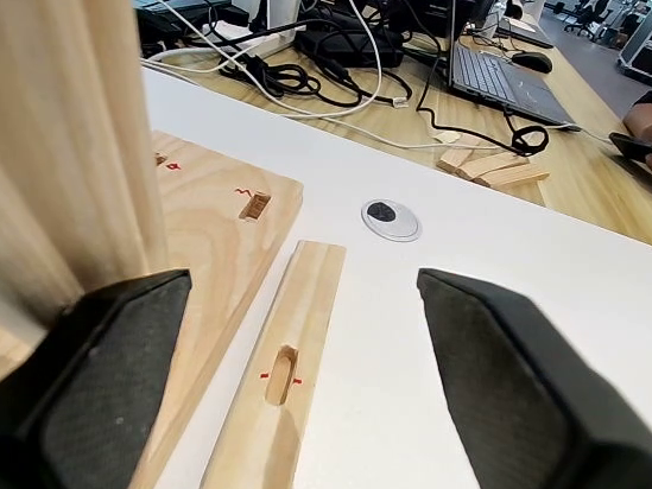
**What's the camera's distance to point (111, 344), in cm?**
6 cm

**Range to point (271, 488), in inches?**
6 in

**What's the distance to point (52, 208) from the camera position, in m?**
0.07 m

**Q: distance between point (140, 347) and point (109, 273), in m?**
0.02 m

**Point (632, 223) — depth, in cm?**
47 cm

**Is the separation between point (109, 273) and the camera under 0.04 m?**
No

